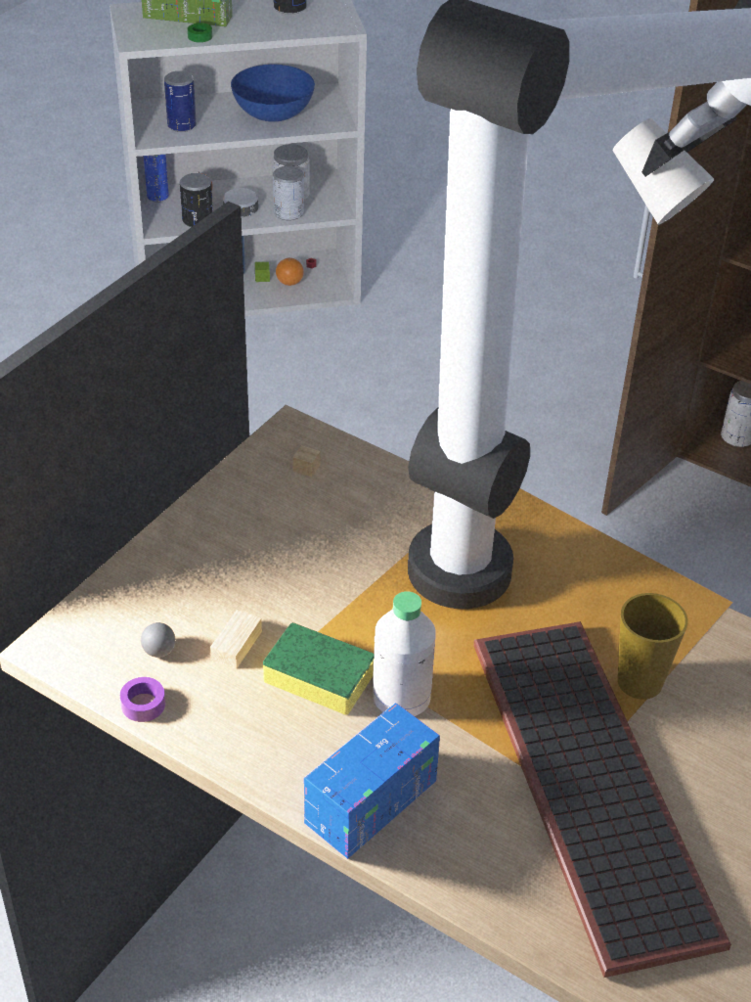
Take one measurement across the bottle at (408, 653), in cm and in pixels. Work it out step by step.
True size ≈ 6.3 cm
Opposite edges: (375, 651), (433, 655)
Size in pixels = √((433 - 375)² + (655 - 651)²) = 58 px
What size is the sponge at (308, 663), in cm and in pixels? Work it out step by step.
True size ≈ 11.3 cm
Opposite edges: (272, 649), (365, 686)
Size in pixels = √((365 - 272)² + (686 - 649)²) = 100 px
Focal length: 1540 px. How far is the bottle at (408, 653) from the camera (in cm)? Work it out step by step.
Distance = focal length · true size / size in pixels = 1540 · 6.3 / 58 = 167.3 cm
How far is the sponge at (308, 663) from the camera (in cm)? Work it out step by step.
Distance = focal length · true size / size in pixels = 1540 · 11.3 / 100 = 174.0 cm
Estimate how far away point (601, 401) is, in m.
3.609
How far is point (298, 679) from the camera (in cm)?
169.4
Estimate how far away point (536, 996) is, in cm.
248.7
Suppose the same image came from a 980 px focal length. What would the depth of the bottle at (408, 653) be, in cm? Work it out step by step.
Distance = focal length · true size / size in pixels = 980 · 6.3 / 58 = 106.4 cm
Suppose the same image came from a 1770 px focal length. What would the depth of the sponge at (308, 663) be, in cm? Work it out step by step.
Distance = focal length · true size / size in pixels = 1770 · 11.3 / 100 = 200.0 cm
